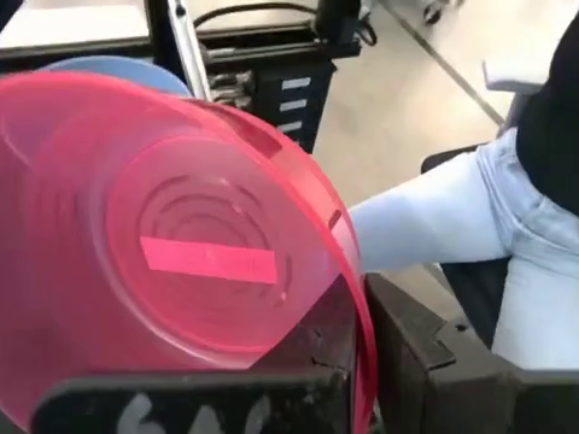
The spot at (x=282, y=287) or the spot at (x=328, y=347), farther from camera? spot at (x=282, y=287)
The spot at (x=386, y=54) or the spot at (x=179, y=403), farther from camera? spot at (x=386, y=54)
The spot at (x=402, y=271) or the spot at (x=226, y=187), farther from camera? spot at (x=402, y=271)
Let me know the depth of the spot at (x=68, y=94). [centimetres] 10.6
Report the point-to-point distance between the spot at (x=328, y=347) and the spot at (x=226, y=187). [centimetres] 7.8
